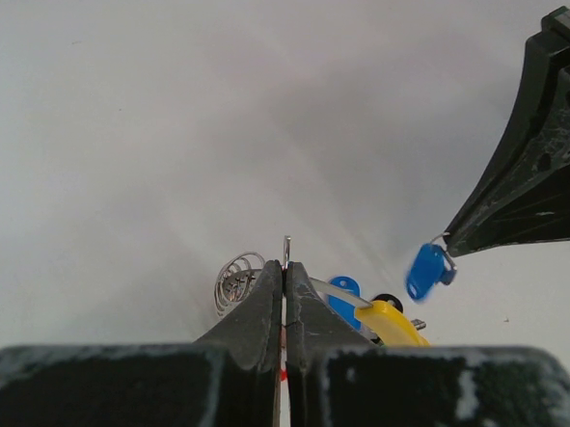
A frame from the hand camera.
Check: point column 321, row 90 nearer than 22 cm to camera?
No.
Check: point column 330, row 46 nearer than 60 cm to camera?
Yes.
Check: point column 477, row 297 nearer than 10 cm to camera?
No.
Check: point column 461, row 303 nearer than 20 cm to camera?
No.
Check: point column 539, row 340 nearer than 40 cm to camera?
Yes.
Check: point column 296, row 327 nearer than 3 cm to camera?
No.
